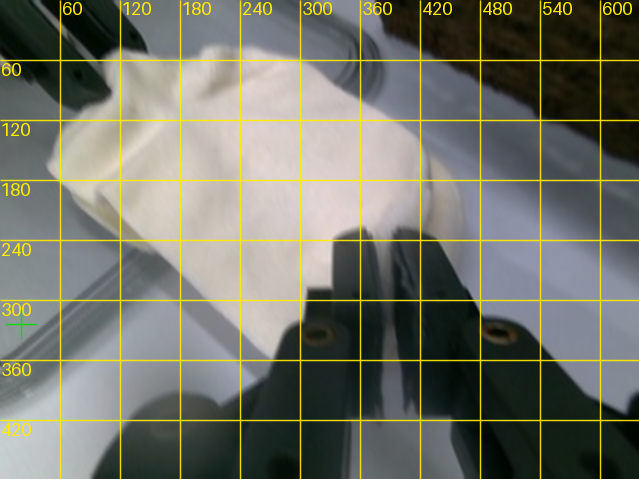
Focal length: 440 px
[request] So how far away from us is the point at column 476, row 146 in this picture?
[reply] 15.4 cm
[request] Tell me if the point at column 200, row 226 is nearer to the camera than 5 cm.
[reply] no
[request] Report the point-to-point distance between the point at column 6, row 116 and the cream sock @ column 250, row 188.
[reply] 15.3 cm
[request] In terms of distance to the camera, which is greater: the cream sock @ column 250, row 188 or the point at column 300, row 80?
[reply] the point at column 300, row 80
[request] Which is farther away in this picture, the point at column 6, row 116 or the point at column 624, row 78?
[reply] the point at column 6, row 116
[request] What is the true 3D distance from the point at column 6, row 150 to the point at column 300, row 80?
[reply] 13.7 cm
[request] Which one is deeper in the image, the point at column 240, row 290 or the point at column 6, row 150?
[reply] the point at column 6, row 150
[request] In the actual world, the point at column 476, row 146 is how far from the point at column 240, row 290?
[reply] 10.0 cm
